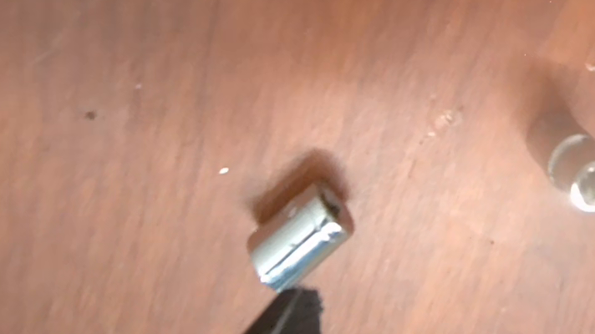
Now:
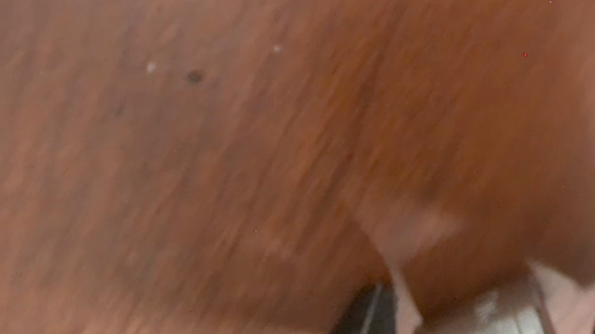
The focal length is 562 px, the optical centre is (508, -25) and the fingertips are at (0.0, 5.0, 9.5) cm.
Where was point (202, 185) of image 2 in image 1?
[111, 184]
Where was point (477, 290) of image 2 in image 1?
[287, 200]
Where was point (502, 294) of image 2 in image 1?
[300, 196]
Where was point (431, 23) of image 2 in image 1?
[230, 46]
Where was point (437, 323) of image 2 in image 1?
[265, 226]
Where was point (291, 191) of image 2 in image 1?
[169, 174]
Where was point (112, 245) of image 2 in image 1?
[59, 239]
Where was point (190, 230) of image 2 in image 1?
[109, 217]
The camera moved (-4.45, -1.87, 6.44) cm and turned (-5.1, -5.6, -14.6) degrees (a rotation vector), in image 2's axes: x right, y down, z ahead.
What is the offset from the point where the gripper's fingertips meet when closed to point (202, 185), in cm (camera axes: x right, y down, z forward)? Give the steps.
Same point in image 1: (111, 184)
Lens distortion: small
With the camera's turn undone = (111, 184) rotated by (5.1, 5.6, 14.6) degrees = (165, 28)
Parallax in y = 28 − 185 = -157 px
Pixels from centre = 28 − (-25) = 53 px
Depth = (focal length × move down − pixels from centre × move ahead) / parallax = (562 × (-1.87) − 53 × 6.44) / (-157) = (-1050.94 − 341.32) / (-157) = -1392.26 / (-157) = 8.9 cm
Right of the camera ≈ -4.8 cm
Down from the camera ≈ 3.1 cm
Offset = (right, down, depth) − fingertips = (-4.8, 3.1, 8.9) − (0.0, 5.0, 9.5) = (-4.8, -1.9, -0.6) cm
Would closing now pinch that exact spot? no
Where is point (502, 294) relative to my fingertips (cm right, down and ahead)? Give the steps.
Same point in image 1: (300, 196)
Lens distortion: small
With the camera's turn undone = (300, 196) rotated by (5.1, 5.6, 14.6) degrees = (325, 86)
Parallax in y = 86 − 294 = -208 px
Pixels from centre = 86 − (-25) = 111 px
Depth = (focal length × move down − pixels from centre × move ahead) / parallax = (562 × (-1.87) − 111 × 6.44) / (-208) = (-1050.94 − 714.84) / (-208) = -1765.78 / (-208) = 8.5 cm
Right of the camera ≈ -0.1 cm
Down from the camera ≈ 4.5 cm
Offset = (right, down, depth) − fingertips = (-0.1, 4.5, 8.5) − (0.0, 5.0, 9.5) = (-0.1, -0.5, -1.0) cm
Would closing now pinch that exact spot? yes
